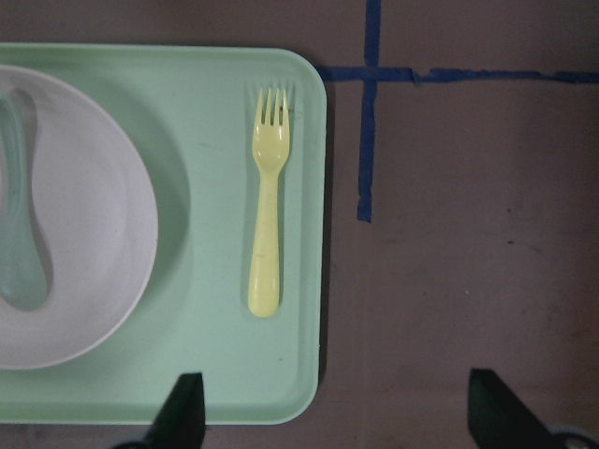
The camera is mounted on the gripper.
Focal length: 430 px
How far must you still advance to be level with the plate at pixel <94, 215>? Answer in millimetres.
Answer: 142 millimetres
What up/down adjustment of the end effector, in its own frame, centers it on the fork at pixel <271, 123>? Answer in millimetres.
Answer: 113 millimetres up
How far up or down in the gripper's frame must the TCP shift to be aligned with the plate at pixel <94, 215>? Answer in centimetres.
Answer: 5.0 centimetres up
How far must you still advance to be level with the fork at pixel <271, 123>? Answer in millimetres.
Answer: 150 millimetres
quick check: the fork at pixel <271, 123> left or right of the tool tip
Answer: left
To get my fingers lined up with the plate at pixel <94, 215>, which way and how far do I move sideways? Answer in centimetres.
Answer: 15.5 centimetres left
